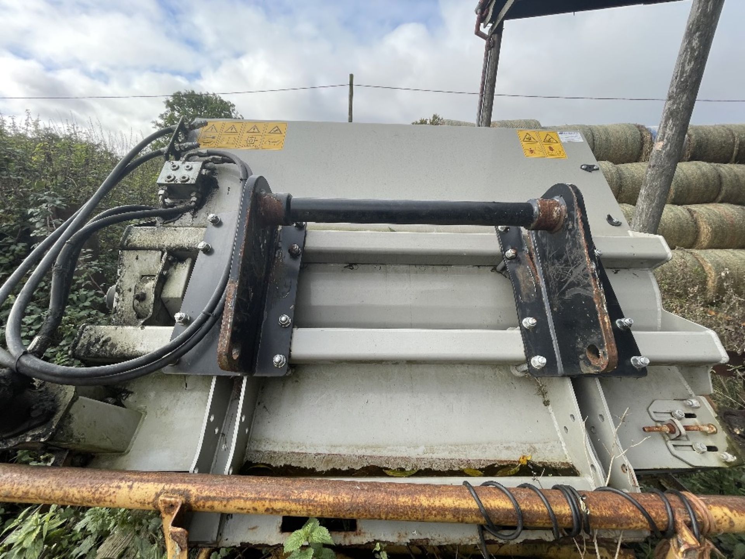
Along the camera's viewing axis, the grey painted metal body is 101 cm out.
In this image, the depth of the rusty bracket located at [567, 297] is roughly 104 cm.
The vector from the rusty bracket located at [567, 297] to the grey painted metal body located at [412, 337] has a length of 43 cm.
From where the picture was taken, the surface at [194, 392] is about 107 cm away.
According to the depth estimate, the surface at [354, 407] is 106 cm from the camera.
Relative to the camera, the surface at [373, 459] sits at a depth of 100 cm.
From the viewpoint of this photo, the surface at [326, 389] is 107 cm away.
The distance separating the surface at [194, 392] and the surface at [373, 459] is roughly 51 cm.
